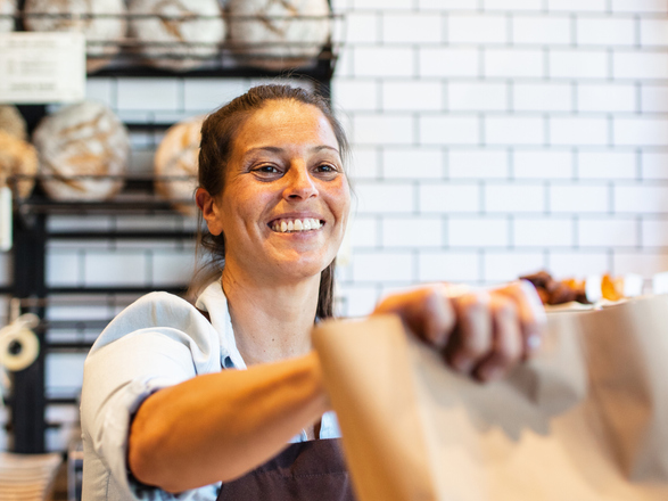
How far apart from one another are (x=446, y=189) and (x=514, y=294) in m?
2.57

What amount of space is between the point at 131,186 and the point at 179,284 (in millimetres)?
387

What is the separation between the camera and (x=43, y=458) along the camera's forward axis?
285 centimetres

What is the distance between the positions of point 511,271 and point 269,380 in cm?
248

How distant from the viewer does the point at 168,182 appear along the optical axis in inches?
107

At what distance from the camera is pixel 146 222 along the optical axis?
3.05 m

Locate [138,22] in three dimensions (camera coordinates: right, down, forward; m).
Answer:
(-0.64, -0.75, 2.79)

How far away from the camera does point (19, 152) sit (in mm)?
2677

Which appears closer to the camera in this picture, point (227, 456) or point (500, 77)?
point (227, 456)

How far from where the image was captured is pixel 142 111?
10.1 ft

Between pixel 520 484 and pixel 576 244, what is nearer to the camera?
pixel 520 484

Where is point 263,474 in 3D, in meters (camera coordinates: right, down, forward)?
(-0.11, 0.35, 1.28)

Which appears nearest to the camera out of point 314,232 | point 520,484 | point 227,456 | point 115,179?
point 520,484

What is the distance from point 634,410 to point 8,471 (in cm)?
266

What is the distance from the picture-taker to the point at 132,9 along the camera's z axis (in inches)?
111

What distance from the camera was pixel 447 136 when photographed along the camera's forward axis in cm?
314

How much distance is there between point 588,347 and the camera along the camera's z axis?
22.1 inches

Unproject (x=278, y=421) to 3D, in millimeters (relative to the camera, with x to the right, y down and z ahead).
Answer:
(-52, 161, 767)

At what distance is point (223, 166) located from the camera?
157cm

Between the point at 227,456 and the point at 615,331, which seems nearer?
the point at 615,331

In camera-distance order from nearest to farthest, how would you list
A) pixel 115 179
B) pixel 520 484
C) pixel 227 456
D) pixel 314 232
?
pixel 520 484
pixel 227 456
pixel 314 232
pixel 115 179

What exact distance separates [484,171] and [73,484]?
1819 millimetres

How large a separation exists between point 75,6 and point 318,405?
236cm
